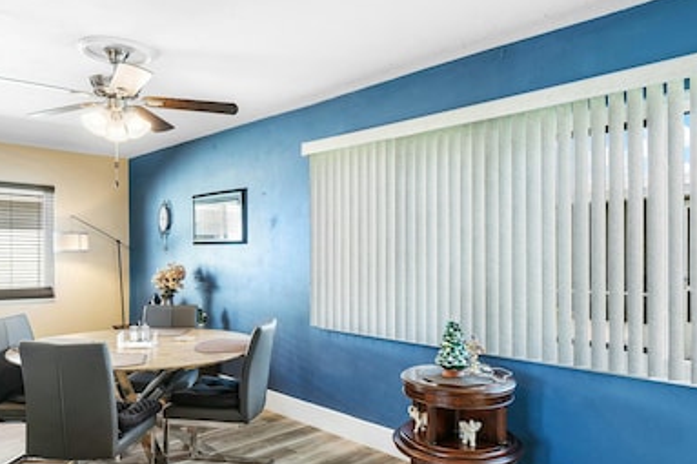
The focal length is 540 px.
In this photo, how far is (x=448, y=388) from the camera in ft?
7.90

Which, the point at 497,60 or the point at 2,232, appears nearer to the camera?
the point at 497,60

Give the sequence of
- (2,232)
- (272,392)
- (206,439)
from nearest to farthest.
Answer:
(206,439)
(272,392)
(2,232)

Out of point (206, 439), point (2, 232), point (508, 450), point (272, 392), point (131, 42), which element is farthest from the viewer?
point (2, 232)

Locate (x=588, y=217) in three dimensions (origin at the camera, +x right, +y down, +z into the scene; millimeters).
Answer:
(1099, -61, 2512)

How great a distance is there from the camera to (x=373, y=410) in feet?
11.4

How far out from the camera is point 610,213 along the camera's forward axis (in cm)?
245

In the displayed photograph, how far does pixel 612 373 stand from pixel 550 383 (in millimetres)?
312

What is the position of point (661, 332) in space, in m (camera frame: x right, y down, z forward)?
(1.31, 0.43, 2.28)

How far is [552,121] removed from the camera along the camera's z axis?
8.70 feet

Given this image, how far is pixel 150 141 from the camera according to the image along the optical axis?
5222 mm

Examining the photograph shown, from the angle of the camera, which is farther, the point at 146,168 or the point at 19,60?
the point at 146,168

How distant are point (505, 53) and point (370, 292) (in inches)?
63.3

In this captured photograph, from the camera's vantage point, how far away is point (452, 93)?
312 cm

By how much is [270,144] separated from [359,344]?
5.82 feet

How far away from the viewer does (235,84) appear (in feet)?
11.8

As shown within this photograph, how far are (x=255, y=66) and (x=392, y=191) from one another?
111 cm

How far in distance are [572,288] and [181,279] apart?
354 cm

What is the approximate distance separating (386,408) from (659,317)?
1.71 m

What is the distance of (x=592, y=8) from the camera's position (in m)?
2.52

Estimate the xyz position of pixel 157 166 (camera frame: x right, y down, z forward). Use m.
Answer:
(-2.00, -0.67, 5.69)

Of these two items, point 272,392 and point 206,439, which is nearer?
point 206,439

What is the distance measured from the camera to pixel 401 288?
10.9 feet
